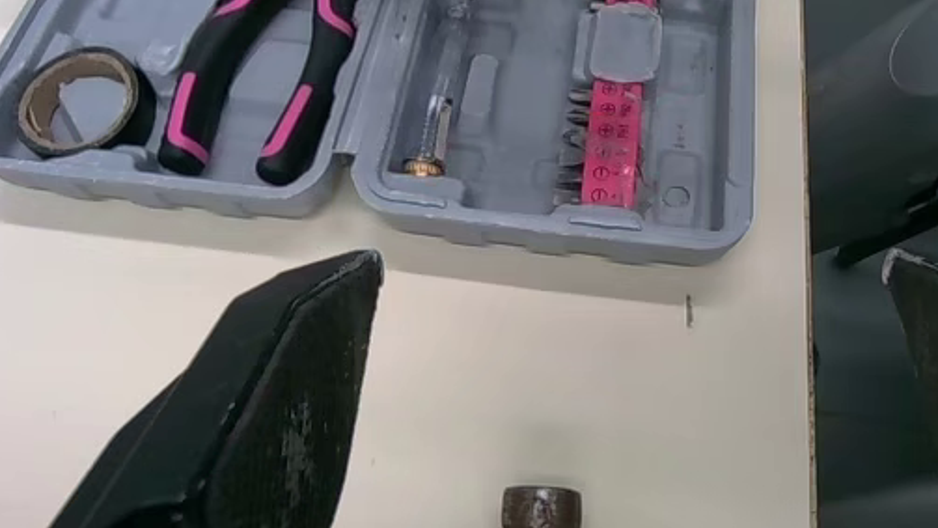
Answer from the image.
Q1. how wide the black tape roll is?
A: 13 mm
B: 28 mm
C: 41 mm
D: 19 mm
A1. C

